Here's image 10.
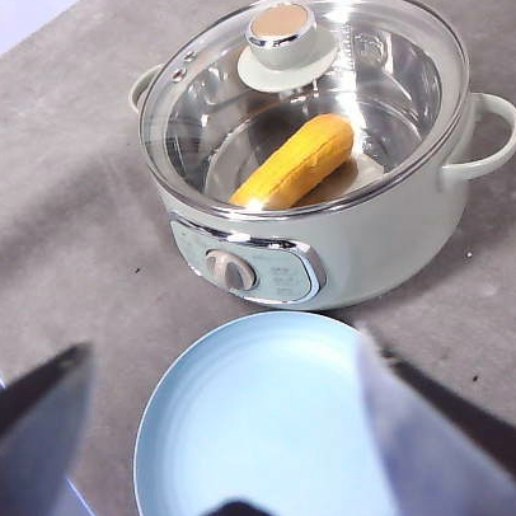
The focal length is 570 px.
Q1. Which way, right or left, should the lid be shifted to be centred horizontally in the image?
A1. left

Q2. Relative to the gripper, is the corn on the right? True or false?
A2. true

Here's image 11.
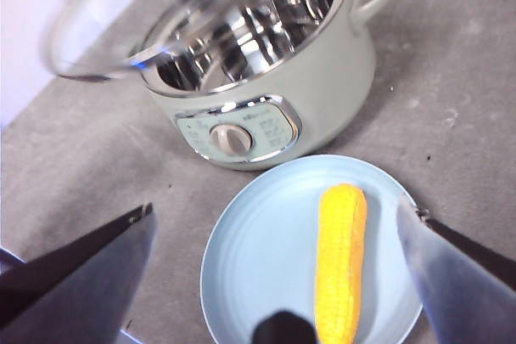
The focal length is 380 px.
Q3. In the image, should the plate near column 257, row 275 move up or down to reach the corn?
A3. up

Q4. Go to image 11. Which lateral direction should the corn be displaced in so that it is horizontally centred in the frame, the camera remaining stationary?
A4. left

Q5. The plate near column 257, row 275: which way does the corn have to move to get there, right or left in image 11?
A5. left

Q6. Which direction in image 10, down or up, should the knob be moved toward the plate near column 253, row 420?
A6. down

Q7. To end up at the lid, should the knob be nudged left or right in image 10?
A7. right

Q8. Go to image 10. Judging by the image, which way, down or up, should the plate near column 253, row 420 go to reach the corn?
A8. up

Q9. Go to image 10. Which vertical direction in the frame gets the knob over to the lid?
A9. up

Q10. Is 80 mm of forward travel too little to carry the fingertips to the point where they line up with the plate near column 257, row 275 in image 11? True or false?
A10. true

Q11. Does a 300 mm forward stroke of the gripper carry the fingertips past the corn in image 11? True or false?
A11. true

